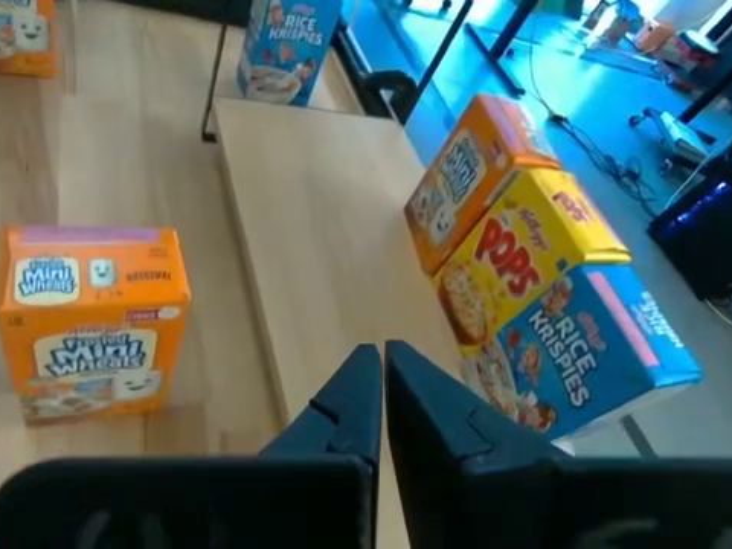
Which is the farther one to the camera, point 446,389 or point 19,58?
point 19,58

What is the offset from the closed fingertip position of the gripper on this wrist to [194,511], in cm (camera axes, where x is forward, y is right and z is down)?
(-7.4, -1.7, -0.1)

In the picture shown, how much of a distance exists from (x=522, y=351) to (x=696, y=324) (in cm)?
238.0

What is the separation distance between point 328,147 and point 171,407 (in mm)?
261

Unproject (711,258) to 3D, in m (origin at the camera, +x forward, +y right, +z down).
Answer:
(2.391, 1.615, -0.075)

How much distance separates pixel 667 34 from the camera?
4.329 meters

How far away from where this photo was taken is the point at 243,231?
1.149 feet

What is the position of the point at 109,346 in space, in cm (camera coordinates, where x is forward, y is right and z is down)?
(21.9, -11.7, 3.3)

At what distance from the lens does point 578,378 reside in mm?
268

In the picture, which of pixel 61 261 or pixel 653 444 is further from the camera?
pixel 653 444

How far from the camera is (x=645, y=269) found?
2.369 metres

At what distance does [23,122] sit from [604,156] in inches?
123.91

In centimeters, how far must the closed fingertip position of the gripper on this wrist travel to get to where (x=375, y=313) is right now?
24.3

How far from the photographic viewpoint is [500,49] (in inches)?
128.28

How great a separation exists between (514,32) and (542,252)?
11.172ft

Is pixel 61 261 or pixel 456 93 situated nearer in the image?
pixel 61 261

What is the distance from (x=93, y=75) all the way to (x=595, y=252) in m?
0.447

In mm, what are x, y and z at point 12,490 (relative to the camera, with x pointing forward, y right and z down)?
(35, -26, 16)

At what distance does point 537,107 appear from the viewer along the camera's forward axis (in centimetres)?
305.0

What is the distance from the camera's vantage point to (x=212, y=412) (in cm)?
30.7

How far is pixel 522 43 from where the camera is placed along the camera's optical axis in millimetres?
3606

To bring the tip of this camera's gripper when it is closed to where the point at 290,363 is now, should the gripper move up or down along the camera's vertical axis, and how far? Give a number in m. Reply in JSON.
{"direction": "down", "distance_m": 0.036}

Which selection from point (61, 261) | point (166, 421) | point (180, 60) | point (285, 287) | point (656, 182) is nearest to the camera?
point (61, 261)

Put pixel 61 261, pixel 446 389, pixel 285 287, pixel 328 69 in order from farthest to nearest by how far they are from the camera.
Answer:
1. pixel 328 69
2. pixel 285 287
3. pixel 61 261
4. pixel 446 389

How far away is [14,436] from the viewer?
0.834 ft

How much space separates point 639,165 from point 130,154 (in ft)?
10.910

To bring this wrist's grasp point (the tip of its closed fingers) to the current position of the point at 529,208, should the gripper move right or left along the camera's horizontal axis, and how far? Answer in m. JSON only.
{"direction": "right", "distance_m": 0.094}
